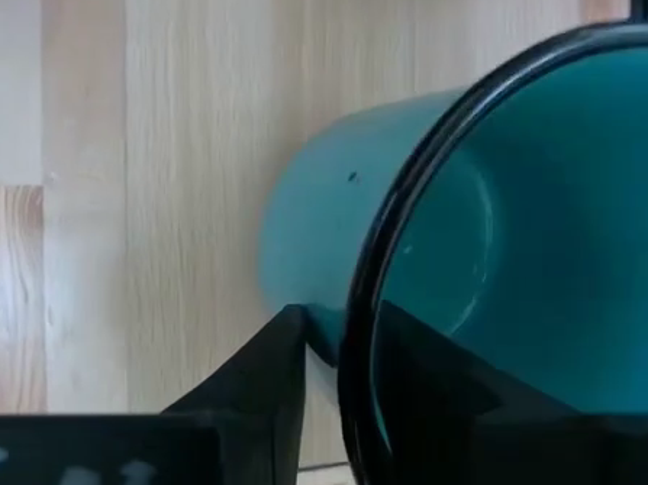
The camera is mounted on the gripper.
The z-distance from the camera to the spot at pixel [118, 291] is 0.19 metres.
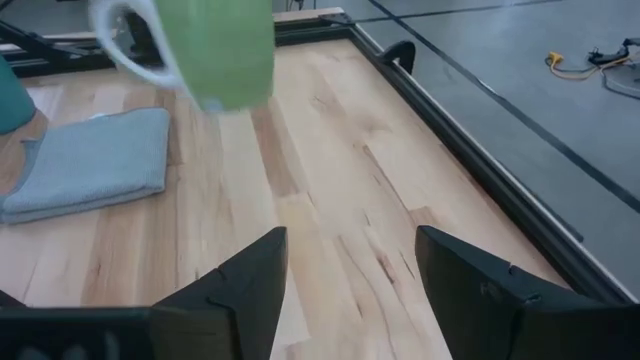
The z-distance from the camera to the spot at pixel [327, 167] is 0.38 metres.
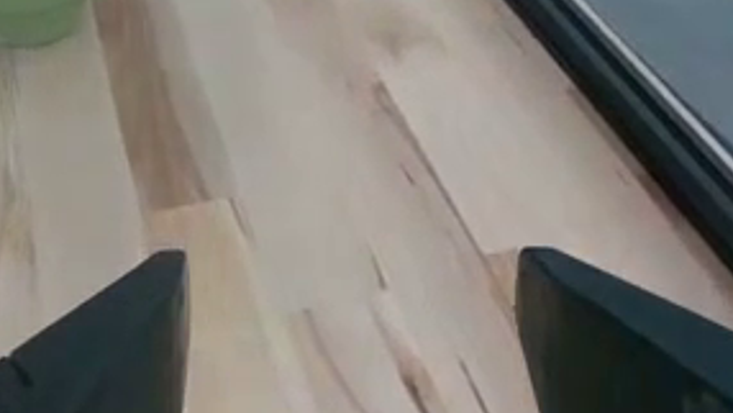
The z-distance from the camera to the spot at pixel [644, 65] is 0.43 metres.
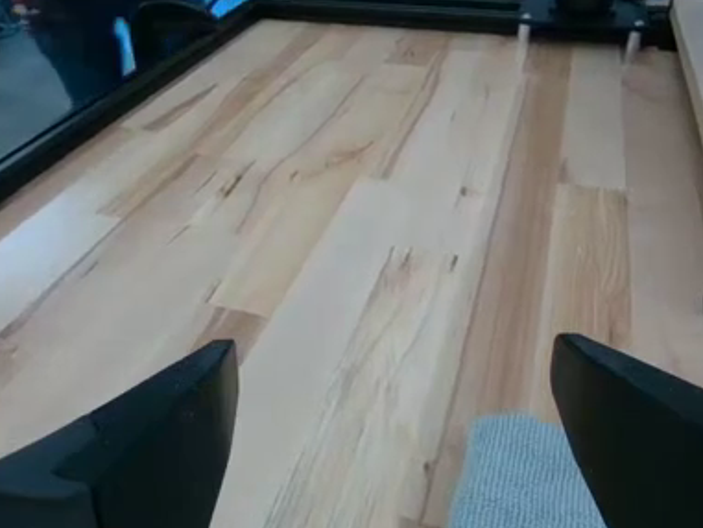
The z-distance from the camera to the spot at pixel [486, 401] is 0.26 metres.
